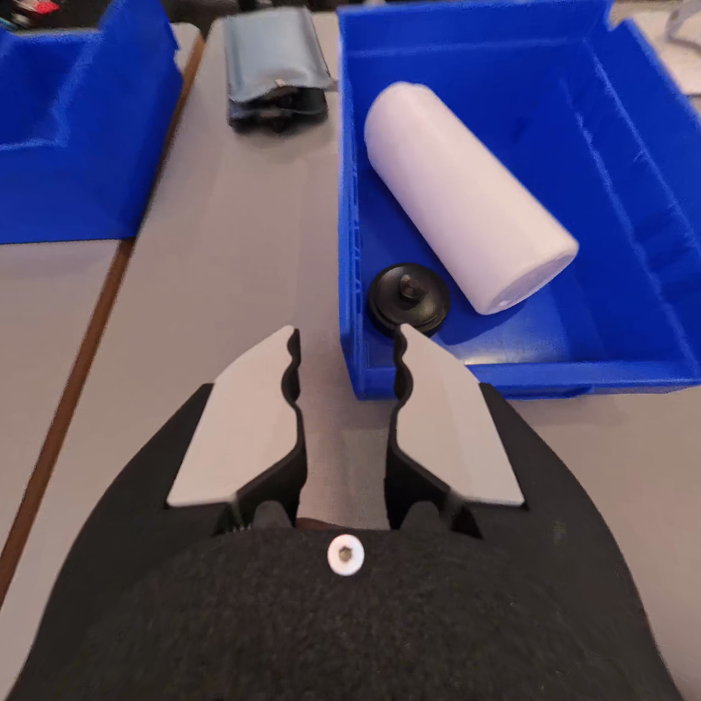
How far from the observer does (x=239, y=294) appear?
0.858 feet

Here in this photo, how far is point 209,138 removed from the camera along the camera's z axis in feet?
1.107

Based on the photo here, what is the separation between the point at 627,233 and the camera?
208 mm

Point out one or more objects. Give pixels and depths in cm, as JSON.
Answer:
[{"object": "white bottle", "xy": [466, 193], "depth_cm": 20.3}, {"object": "black lid", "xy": [409, 298], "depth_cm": 21.9}, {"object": "grey table", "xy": [235, 265], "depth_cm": 27.3}, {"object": "grey pouch", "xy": [275, 72], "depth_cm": 31.8}, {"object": "blue bin", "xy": [68, 125], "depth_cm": 22.2}]

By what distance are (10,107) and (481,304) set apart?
1.897 feet

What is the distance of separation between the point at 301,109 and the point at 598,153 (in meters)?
0.287

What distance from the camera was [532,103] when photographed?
0.284 meters

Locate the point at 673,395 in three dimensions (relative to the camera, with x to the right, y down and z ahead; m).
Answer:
(0.236, 0.033, 0.215)

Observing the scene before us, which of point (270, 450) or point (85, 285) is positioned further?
point (85, 285)

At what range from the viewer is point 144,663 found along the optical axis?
0.038 metres

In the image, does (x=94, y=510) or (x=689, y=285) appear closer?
(x=94, y=510)

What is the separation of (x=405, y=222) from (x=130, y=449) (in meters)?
0.297

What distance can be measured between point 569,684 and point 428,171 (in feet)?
0.834

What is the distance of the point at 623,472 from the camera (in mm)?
199

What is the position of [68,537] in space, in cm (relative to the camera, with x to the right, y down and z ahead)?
(-19.2, 12.7, 20.0)

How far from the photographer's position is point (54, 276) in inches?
11.41

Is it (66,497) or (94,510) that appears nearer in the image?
(94,510)

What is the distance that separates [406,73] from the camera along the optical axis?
0.862 ft
